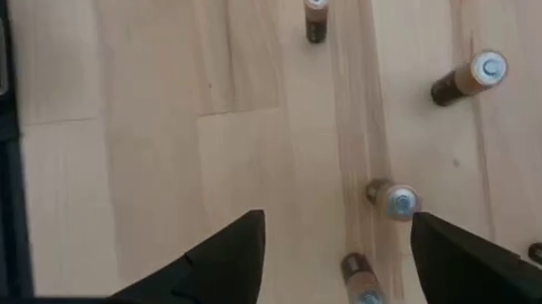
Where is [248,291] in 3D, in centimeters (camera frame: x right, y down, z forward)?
(-0.5, 3.3, 8.7)

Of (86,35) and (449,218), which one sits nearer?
(449,218)

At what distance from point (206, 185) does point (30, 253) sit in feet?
0.313

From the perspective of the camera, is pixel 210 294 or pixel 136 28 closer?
pixel 210 294

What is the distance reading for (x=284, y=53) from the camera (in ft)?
0.585

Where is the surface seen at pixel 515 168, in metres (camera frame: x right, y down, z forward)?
(0.117, 0.008, 0.162)

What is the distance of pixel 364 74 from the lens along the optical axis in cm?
17.3

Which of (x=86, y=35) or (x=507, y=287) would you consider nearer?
(x=507, y=287)

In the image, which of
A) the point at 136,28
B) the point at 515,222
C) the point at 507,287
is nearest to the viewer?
the point at 507,287

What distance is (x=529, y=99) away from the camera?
0.533 feet

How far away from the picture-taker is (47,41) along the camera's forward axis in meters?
0.194

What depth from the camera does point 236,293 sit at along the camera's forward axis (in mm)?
77

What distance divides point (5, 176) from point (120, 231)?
65 millimetres

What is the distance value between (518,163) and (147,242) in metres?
0.184

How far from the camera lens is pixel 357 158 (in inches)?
6.79

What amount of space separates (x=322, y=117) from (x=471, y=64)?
71mm

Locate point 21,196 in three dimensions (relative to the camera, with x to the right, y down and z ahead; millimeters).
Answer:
(-123, 22, 193)

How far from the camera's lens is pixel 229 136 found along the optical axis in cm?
18.1

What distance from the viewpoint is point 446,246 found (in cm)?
8.0

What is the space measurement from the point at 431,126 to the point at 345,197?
5.3 cm

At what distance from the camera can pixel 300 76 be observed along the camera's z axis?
0.581ft

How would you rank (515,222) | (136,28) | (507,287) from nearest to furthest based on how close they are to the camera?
(507,287), (515,222), (136,28)

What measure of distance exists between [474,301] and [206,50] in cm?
15.7
